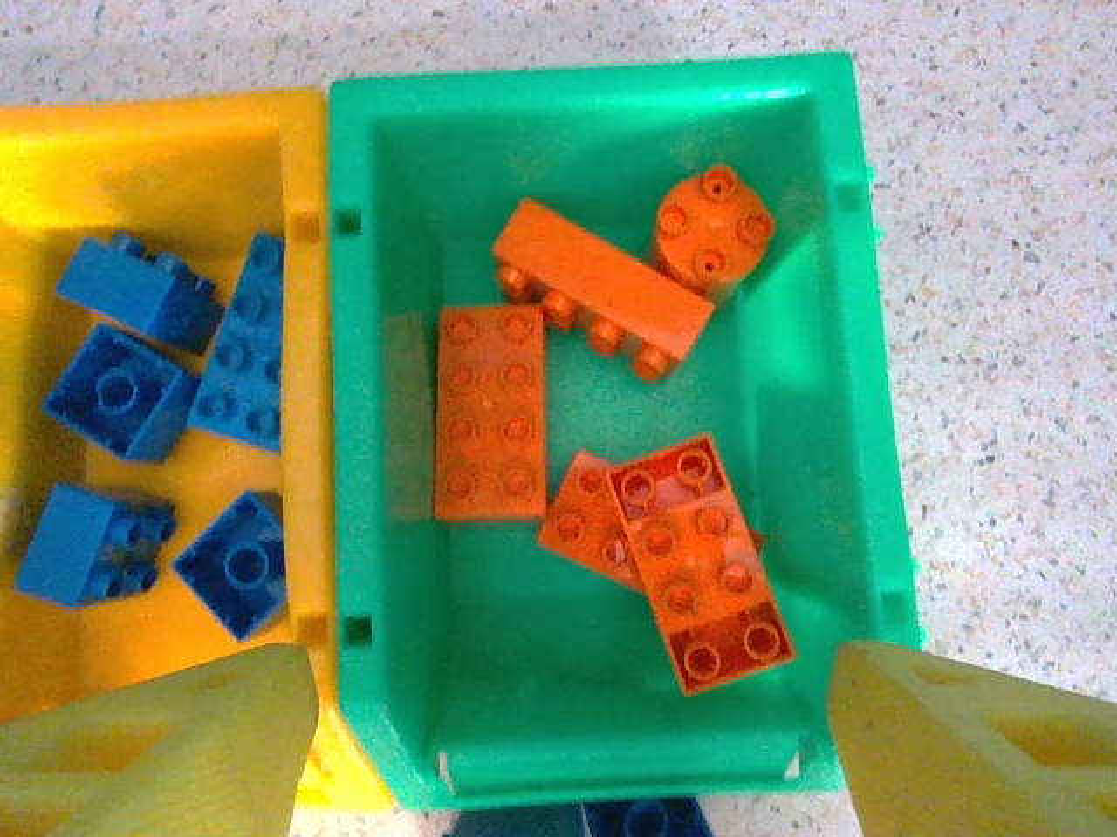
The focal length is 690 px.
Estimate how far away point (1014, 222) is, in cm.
22.7
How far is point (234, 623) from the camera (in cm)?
19.5
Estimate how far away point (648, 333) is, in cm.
19.2
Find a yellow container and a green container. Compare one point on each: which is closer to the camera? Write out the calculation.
Yellow container: pixel (192, 175), depth ≈ 17.4 cm
Green container: pixel (510, 680), depth ≈ 21.2 cm
Depths: 17.4 < 21.2
Closer: yellow container
